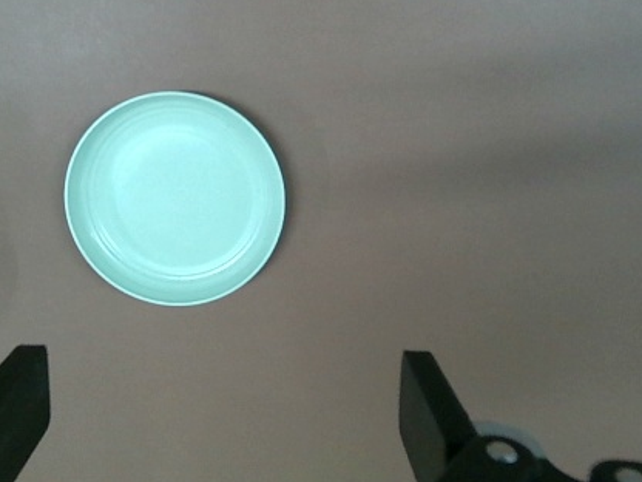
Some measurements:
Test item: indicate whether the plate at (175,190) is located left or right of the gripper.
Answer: Going by the photo, left.
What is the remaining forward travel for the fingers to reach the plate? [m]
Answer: Still 0.394 meters.
